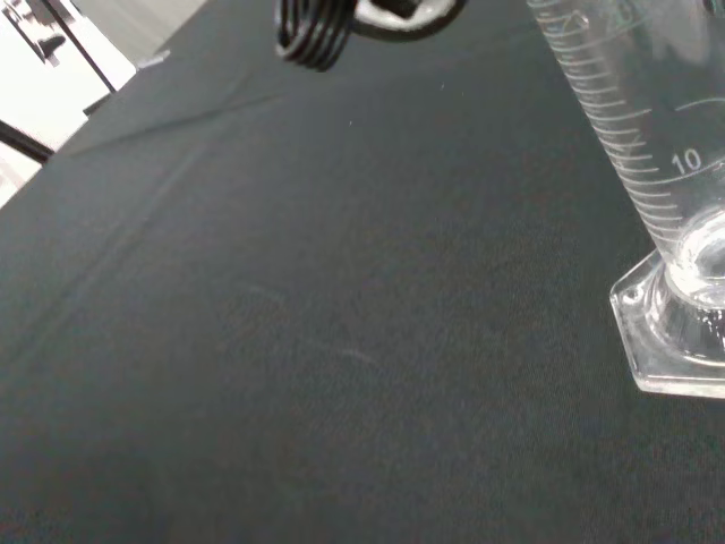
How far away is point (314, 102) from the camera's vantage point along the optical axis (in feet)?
1.701

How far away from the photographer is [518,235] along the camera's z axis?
1.002 feet

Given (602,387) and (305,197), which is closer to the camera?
(602,387)

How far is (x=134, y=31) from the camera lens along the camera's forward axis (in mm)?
2351

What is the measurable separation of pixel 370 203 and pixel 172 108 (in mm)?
358

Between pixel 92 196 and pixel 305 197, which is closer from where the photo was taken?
pixel 305 197

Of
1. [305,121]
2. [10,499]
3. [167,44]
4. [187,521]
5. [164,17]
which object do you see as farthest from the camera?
[164,17]

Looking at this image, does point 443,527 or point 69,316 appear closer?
point 443,527

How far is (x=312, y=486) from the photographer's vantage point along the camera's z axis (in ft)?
0.839

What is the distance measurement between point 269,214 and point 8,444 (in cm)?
18.9

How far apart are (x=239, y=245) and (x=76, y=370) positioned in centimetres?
11.5

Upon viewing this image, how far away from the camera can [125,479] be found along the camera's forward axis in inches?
12.04

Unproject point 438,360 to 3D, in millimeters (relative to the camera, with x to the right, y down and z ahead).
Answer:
(29, 35, 272)

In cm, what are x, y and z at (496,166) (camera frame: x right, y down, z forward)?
(6.6, -5.4, 35.1)

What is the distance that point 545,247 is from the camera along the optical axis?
292 millimetres

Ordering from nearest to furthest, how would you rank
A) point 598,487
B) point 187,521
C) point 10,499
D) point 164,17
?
point 598,487, point 187,521, point 10,499, point 164,17

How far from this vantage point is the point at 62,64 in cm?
342.8

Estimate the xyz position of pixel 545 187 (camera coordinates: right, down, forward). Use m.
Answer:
(0.083, -0.040, 0.322)

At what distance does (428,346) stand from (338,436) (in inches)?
2.02

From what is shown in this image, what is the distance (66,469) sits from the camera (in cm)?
33.0

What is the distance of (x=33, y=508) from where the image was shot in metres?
0.321

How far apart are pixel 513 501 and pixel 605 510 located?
2.7cm

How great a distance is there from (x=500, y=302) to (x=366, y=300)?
0.067 metres
